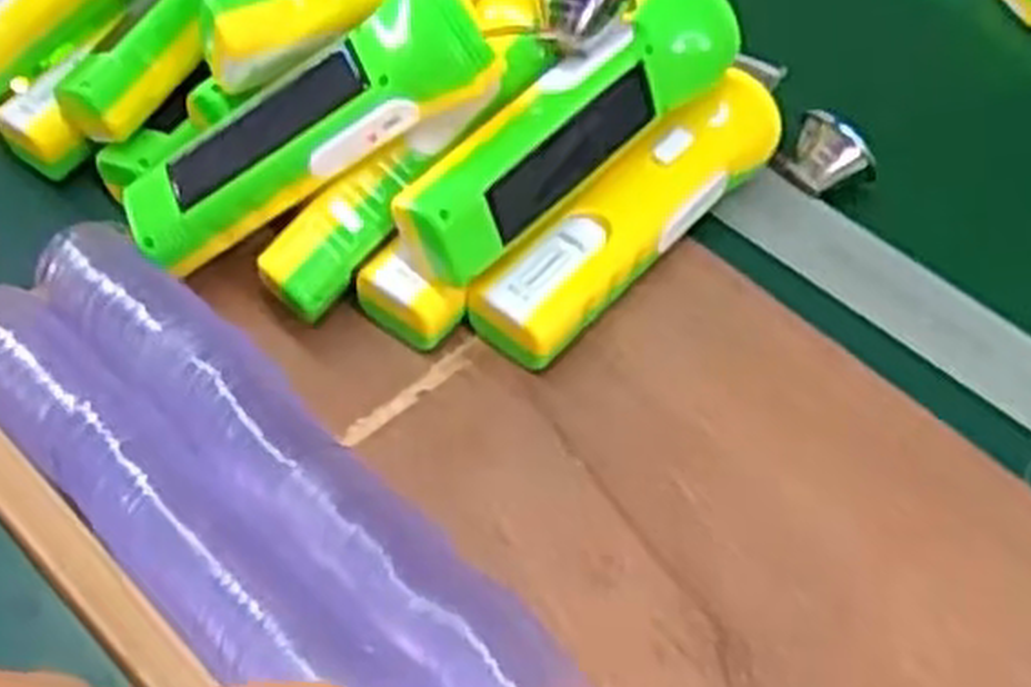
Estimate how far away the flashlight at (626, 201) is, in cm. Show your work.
Opposite edges: (491, 345), (768, 88)
Real size ~ 16.1 cm
Size in pixels = sqrt((768 - 491)**2 + (345 - 88)**2) = 378 px
Focal length ~ 1240 px
Distance from the camera = focal length * real size / size in pixels = 1240 * 16.1 / 378 = 52.8 cm
